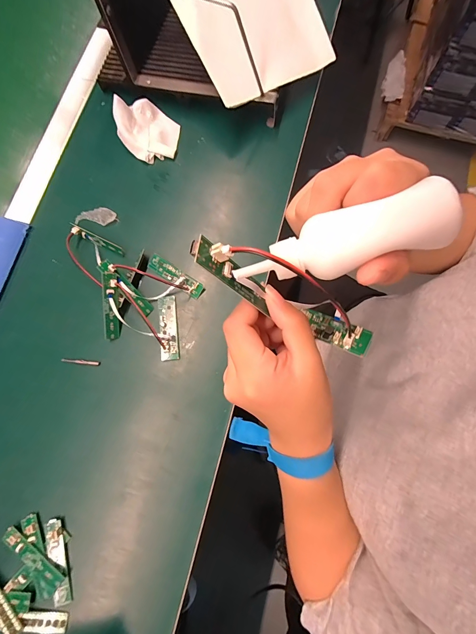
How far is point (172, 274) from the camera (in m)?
0.398
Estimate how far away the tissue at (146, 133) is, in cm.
43.9
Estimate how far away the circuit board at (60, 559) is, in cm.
33.3
